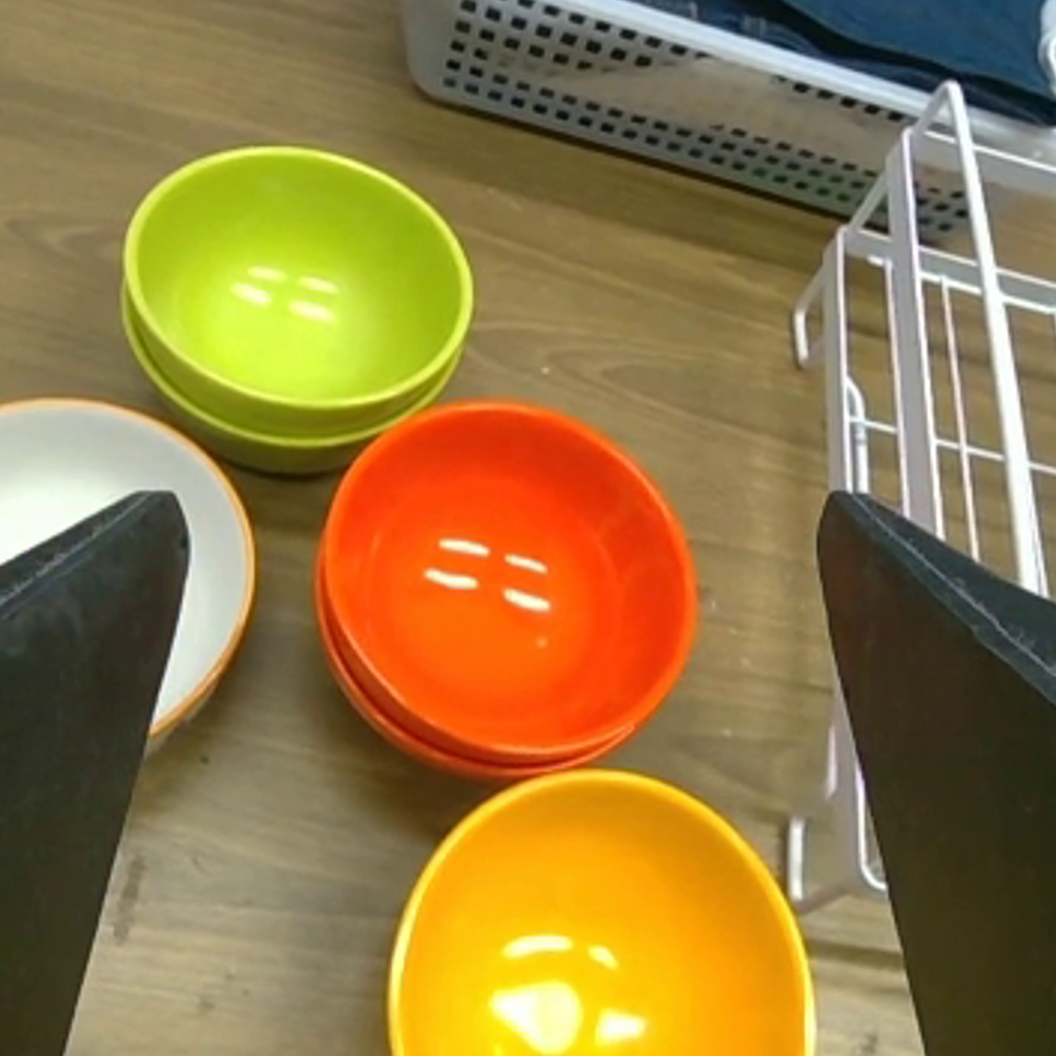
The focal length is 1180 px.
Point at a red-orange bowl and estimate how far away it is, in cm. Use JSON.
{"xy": [513, 572], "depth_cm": 36.7}
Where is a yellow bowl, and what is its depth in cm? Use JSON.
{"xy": [590, 931], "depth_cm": 32.8}
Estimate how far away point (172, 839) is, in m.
0.337
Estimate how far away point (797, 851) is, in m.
0.381
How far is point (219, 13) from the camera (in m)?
0.530
